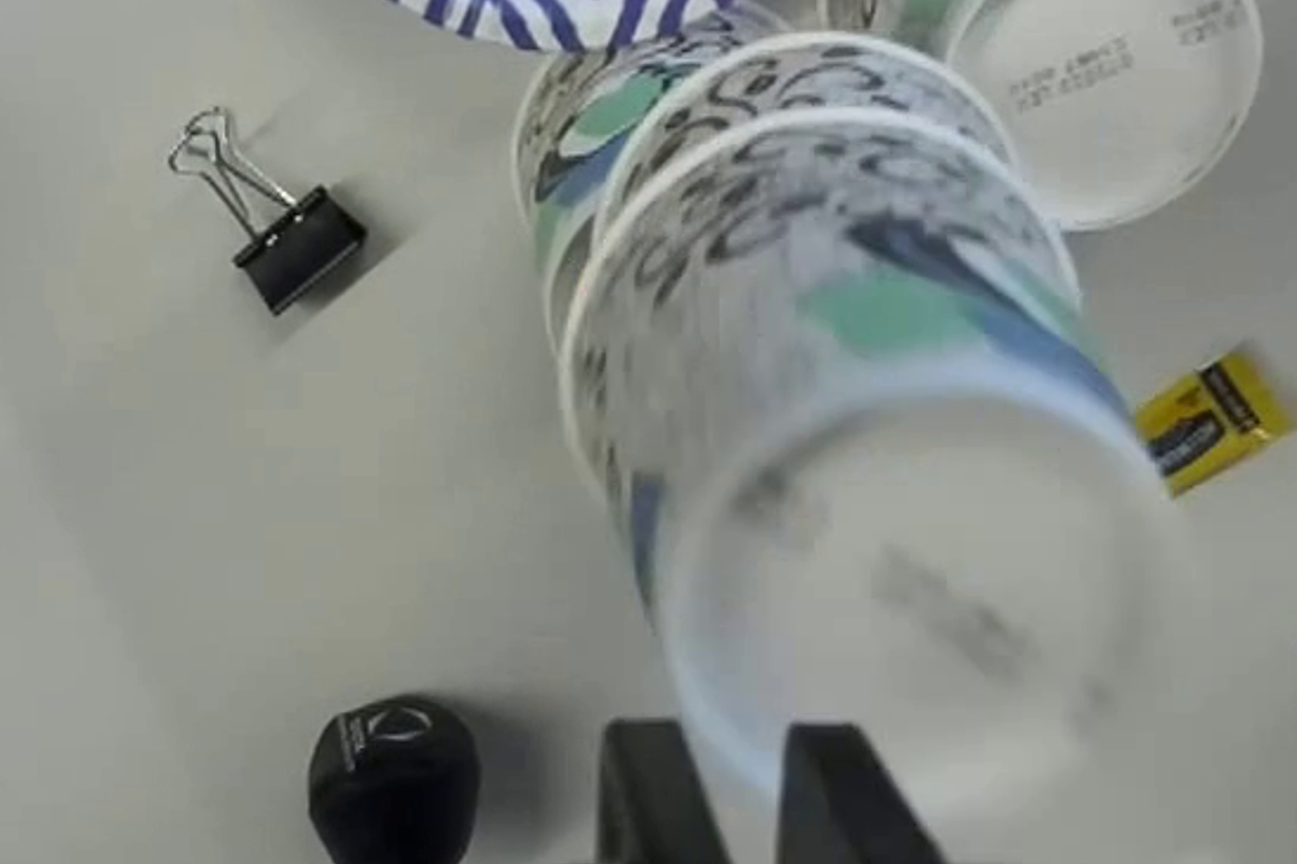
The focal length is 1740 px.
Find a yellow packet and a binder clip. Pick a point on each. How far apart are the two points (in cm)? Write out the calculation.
Yellow packet: pixel (1210, 420), depth ≈ 48.5 cm
Binder clip: pixel (306, 242), depth ≈ 48.1 cm
Offset across the image ≈ 25.7 cm
Depth offset = 48.5 - 48.1 = 0.4 cm
Distance = √(offset across the image² + depth offset²) = √(25.7² + 0.4²) = 25.7 cm
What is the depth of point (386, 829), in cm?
53.4
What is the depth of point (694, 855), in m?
0.140
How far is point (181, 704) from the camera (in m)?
0.581
